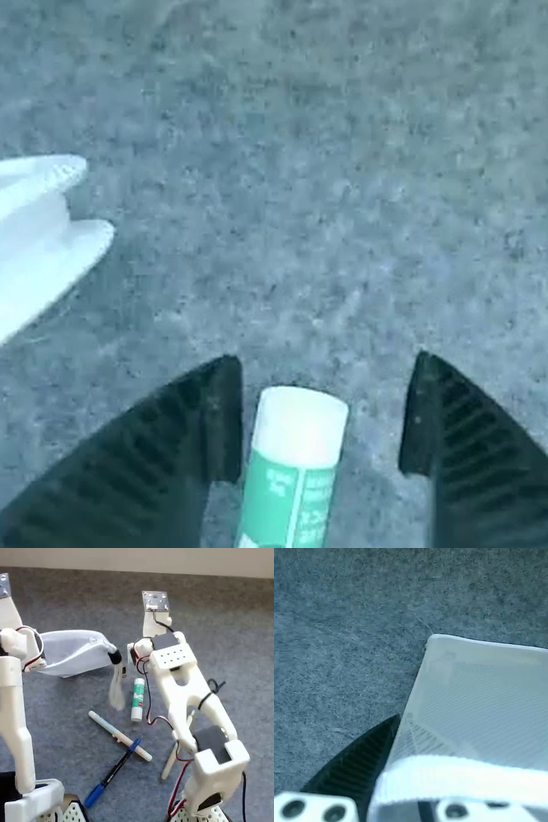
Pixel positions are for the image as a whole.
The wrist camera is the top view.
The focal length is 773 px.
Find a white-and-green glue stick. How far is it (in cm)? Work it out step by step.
Pixel: (282, 526)
Opposite edges: (239, 512), (324, 528)
Size in the image = √((324 - 239)² + (528 - 512)²) = 86 px
Actual size ≈ 1.9 cm
Depth = focal length × actual size / size in the image = 773 × 1.9 / 86 = 17.1 cm
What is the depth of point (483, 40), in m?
0.18
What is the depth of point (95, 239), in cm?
18.2
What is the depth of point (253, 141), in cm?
18.3
